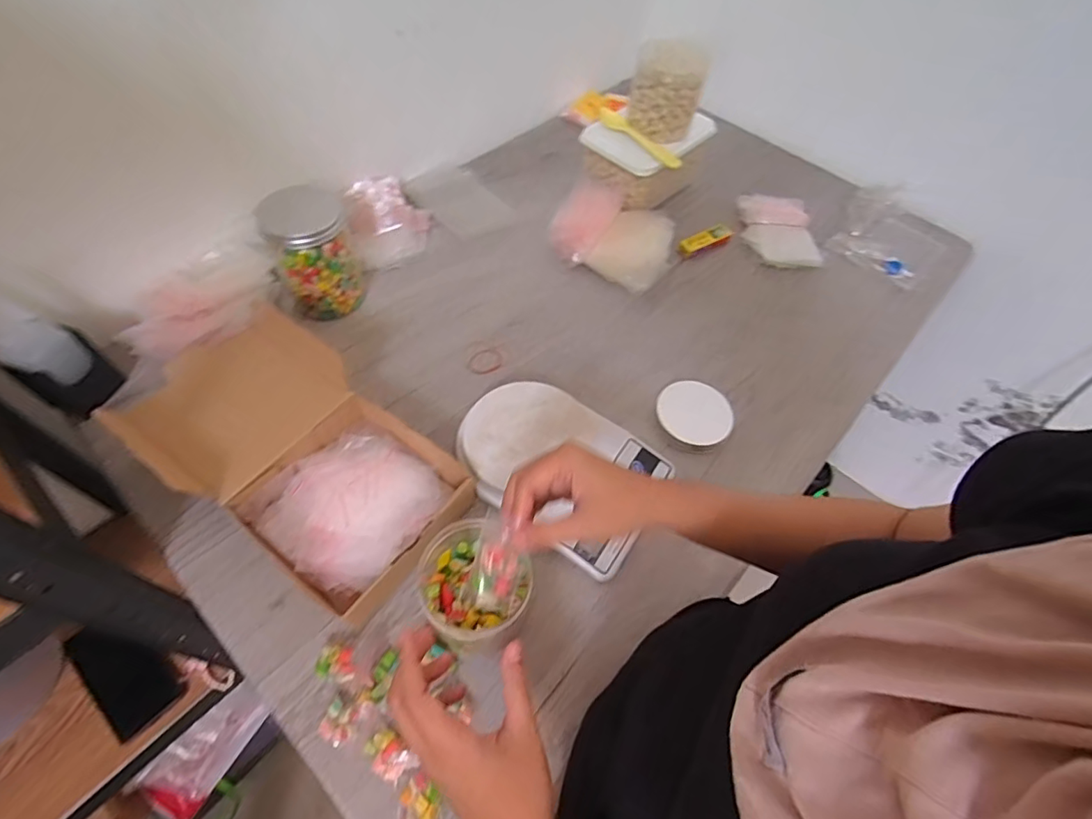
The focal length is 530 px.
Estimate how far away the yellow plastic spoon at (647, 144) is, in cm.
75.6
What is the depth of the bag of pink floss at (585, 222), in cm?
75.1
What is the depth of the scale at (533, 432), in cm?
55.7
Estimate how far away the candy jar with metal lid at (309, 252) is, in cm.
62.9
